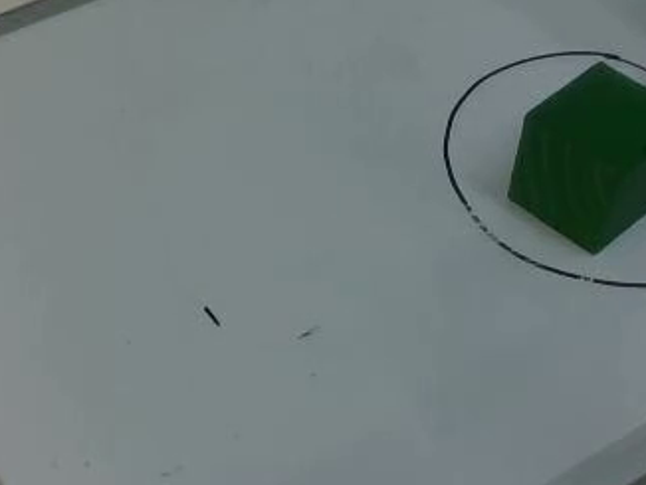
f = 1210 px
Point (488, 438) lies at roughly 45.5 centimeters from the camera.
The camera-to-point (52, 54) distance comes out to 61.6 centimeters.
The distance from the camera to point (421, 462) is 44.7 centimeters.
